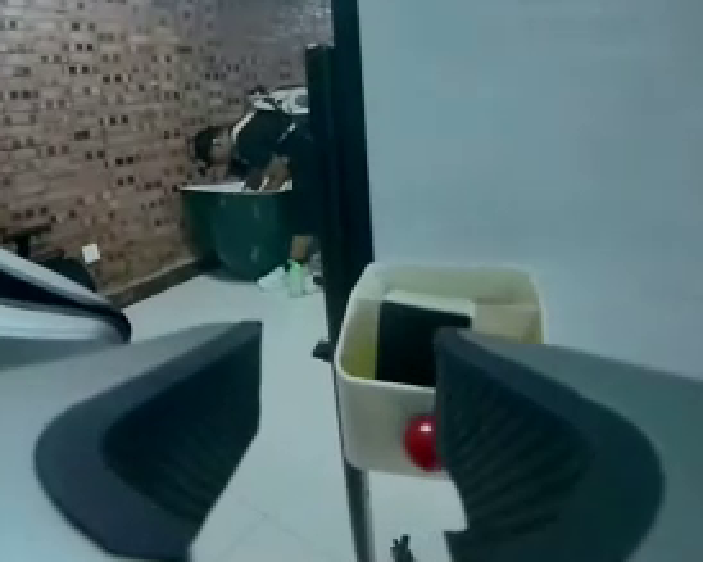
Query: What distance separates pixel (429, 96) from pixel (291, 83) in m? Just the number.
Result: 3.23
Query: Which is closer to where the photo was taken from, pixel (429, 96) or pixel (103, 3)?
Result: pixel (429, 96)
Query: Would you say pixel (229, 245) sits under 2 meters away from the camera?
Result: No.
Query: distance from pixel (103, 3) to pixel (3, 278) in m? Just the number.
Result: 2.49
Query: What is the depth value of pixel (291, 83) in m? Just the number.
Result: 3.01
Query: What is the distance between the camera and pixel (109, 137) in m? Just the number.
Result: 1.93
Query: Distance from pixel (109, 137) to pixel (229, 245) in m? Just the number.
Result: 1.00
